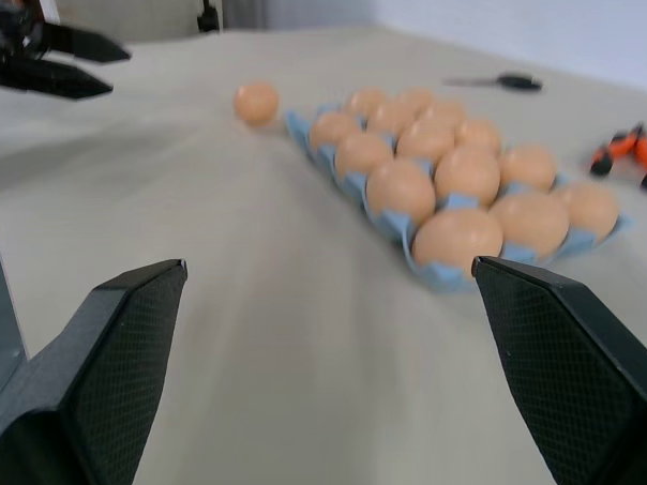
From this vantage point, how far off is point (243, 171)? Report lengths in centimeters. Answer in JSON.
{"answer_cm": 35.5}
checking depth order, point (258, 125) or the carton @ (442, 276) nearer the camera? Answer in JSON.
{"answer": "carton @ (442, 276)"}
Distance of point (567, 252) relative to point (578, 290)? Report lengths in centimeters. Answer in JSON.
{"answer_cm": 20.2}
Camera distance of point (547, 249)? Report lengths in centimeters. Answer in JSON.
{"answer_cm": 23.1}
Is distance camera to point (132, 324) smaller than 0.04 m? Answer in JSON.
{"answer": false}
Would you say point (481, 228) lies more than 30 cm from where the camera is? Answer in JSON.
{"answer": false}
